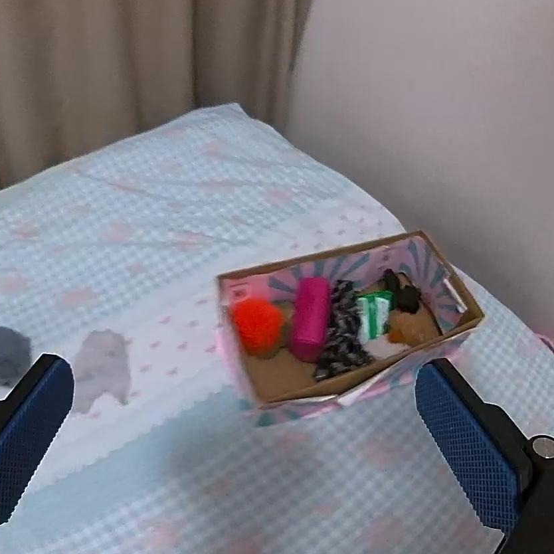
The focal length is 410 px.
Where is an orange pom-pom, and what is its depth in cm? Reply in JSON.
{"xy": [258, 325], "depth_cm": 49.3}
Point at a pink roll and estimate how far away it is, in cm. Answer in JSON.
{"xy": [311, 320], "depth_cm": 49.4}
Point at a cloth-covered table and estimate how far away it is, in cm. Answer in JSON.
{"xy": [180, 535], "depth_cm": 37.1}
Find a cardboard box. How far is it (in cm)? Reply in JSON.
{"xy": [463, 330], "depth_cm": 45.2}
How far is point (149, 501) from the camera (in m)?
0.40
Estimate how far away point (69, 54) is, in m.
0.69
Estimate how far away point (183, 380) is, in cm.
50.4
